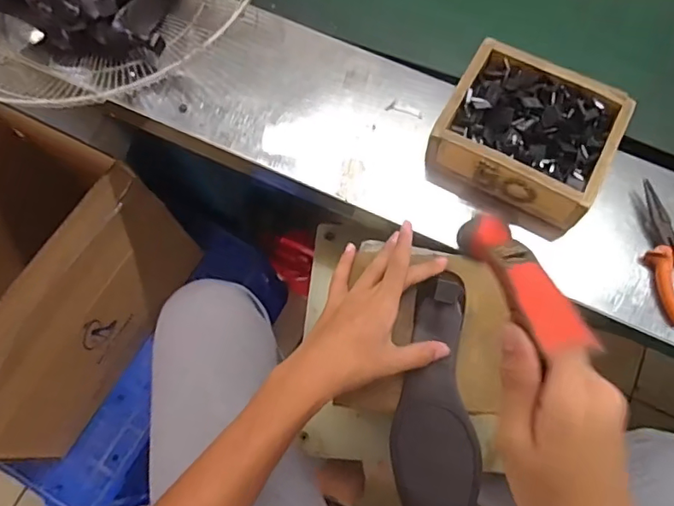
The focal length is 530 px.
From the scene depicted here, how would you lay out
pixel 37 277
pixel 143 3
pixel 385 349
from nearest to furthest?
pixel 385 349 → pixel 143 3 → pixel 37 277

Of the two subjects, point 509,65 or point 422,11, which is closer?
point 509,65

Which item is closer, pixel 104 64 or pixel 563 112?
pixel 563 112

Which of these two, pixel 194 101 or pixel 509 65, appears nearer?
pixel 509 65

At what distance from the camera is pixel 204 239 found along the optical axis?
1137 mm

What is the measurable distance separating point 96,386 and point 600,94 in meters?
0.910

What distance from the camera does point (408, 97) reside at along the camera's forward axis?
0.628 m

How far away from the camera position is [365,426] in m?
0.645

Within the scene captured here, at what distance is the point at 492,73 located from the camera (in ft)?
1.893

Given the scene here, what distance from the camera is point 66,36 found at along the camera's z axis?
63.5cm

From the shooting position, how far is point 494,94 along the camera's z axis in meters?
0.566

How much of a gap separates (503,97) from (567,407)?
39.3cm

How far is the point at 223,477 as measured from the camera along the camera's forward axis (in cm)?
40.8

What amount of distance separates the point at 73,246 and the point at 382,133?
0.461 metres

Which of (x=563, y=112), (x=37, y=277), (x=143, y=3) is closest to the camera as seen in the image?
(x=563, y=112)

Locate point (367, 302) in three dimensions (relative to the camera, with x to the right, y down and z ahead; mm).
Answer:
(28, 44, 476)

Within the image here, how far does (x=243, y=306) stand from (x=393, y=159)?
24.5cm

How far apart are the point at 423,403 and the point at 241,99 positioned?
407 mm

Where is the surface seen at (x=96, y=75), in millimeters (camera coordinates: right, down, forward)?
(-292, -218, 674)

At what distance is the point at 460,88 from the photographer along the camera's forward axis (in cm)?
56.2

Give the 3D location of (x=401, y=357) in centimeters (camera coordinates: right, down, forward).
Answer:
(5.9, 9.3, 47.3)

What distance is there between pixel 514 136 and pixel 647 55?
30.6 cm

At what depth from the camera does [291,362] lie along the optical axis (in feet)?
1.507
